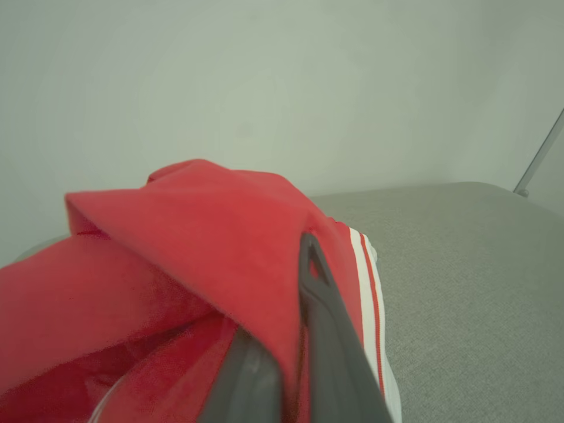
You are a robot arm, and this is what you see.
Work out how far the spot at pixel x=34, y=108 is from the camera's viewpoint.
approximately 13.5 inches

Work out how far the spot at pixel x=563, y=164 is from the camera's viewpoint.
approximately 28.4 inches

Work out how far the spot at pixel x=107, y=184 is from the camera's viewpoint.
approximately 16.4 inches

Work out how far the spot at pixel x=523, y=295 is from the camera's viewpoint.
approximately 11.4 inches

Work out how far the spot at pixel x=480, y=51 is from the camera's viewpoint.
approximately 20.0 inches

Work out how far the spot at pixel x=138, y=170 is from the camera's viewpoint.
approximately 16.6 inches

